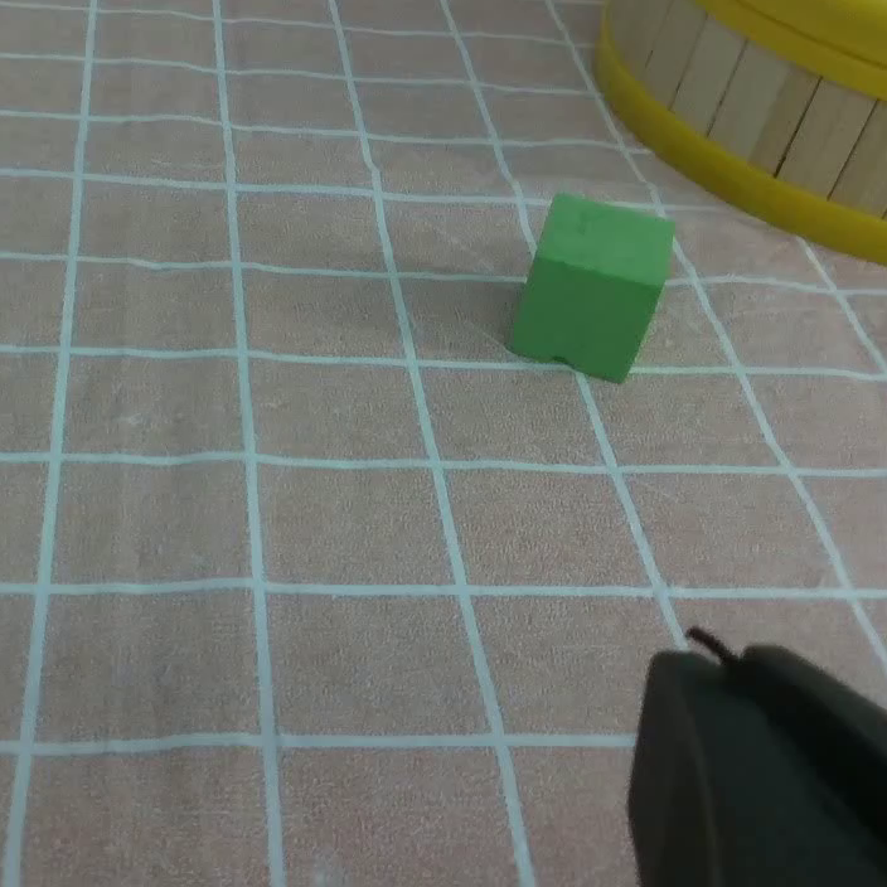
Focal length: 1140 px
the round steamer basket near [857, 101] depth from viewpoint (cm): 34.8
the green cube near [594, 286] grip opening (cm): 3.3
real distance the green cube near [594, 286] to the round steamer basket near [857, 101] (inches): 4.7
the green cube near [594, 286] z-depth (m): 0.303
